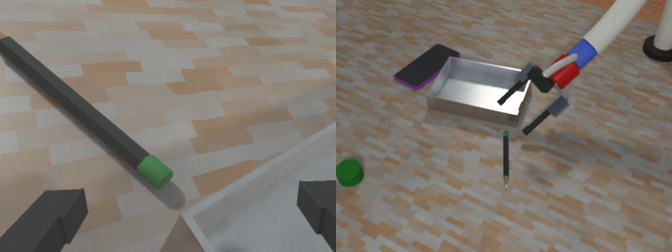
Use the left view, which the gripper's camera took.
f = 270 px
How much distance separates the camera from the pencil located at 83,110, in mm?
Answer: Approx. 128 mm
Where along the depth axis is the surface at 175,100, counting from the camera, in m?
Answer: Approx. 0.158 m
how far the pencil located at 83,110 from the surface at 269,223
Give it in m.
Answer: Approx. 0.097 m
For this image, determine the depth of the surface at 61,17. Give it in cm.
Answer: Approx. 18.6 cm
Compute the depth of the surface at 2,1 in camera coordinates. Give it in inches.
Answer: Approx. 7.3 in
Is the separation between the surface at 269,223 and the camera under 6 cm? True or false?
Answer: False
